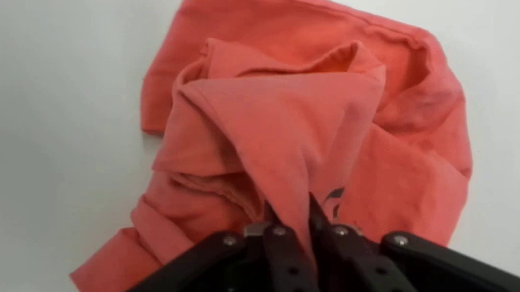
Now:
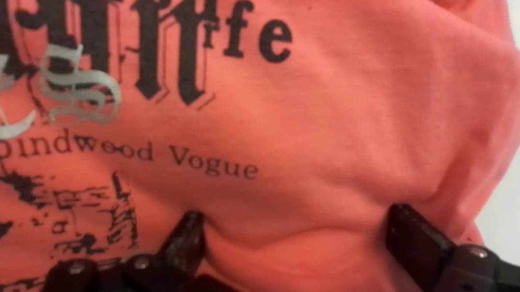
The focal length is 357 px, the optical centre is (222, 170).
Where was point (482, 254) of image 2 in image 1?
on the gripper
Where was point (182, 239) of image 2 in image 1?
on the gripper
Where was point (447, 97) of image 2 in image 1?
out of view
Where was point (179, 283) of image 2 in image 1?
on the gripper
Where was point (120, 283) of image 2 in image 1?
on the gripper
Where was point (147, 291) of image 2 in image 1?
on the gripper
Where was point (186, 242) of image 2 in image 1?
on the gripper
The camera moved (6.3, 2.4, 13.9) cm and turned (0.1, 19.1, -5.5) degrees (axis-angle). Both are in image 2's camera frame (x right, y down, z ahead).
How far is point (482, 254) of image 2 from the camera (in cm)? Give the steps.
Match in image 1: it moves with the camera, so can't triangulate
Estimated depth ≈ 11.3 cm
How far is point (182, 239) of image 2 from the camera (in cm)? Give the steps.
Match in image 1: it moves with the camera, so can't triangulate
Estimated depth ≈ 12.6 cm
